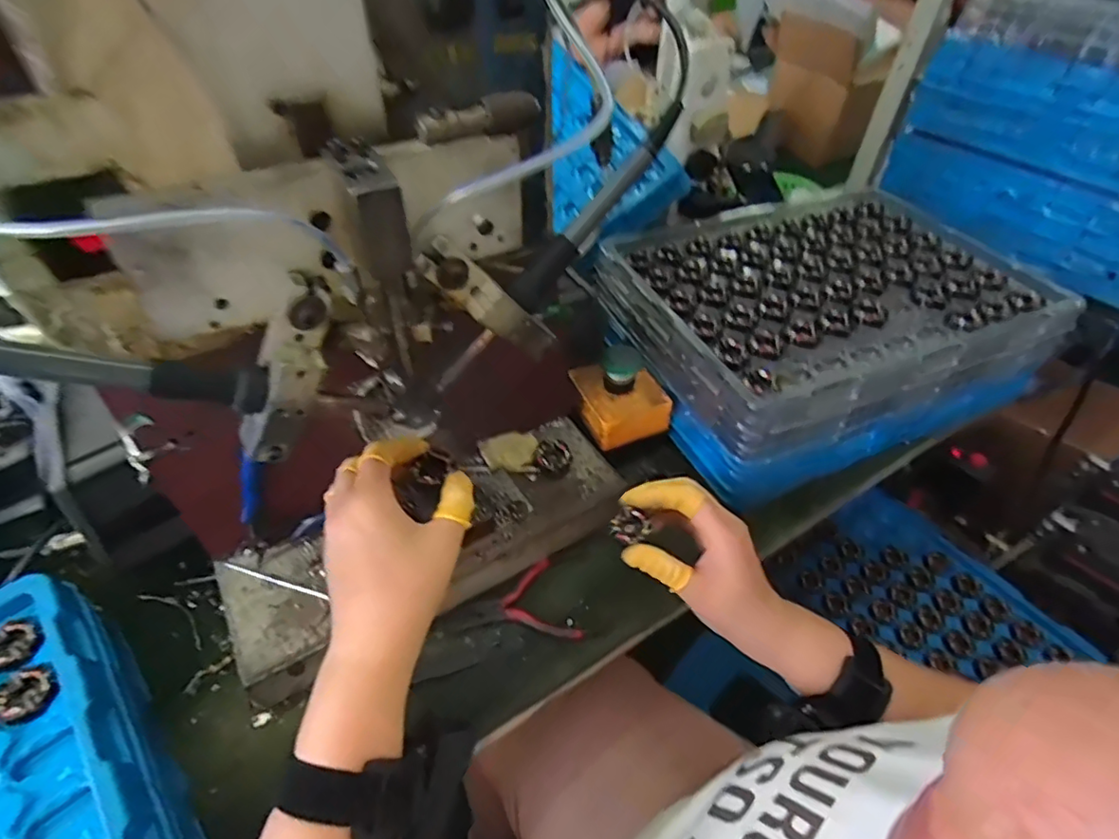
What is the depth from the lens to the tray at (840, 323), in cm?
56.3
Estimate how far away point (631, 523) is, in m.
0.40
